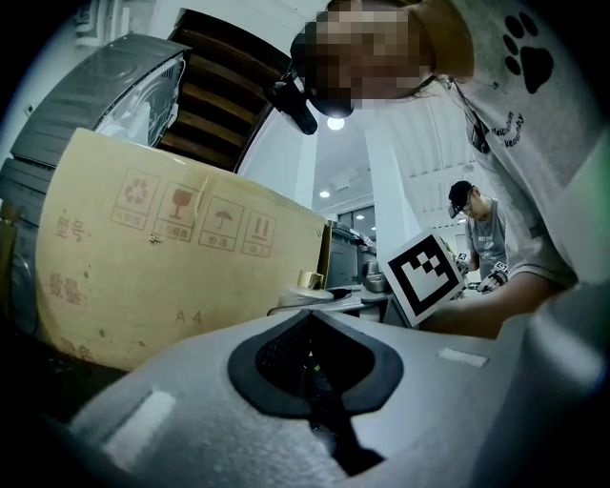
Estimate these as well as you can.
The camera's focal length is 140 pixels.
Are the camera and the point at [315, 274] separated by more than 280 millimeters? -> no
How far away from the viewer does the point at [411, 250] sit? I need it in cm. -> It's about 10.9 centimeters away.
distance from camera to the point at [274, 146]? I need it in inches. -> Depth: 38.7 inches.
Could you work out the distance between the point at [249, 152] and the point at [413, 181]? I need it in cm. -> The distance is about 294.2 centimeters.
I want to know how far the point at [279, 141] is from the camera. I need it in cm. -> Roughly 90.9 centimeters from the viewpoint.
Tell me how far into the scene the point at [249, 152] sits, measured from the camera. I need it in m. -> The depth is 1.759 meters.
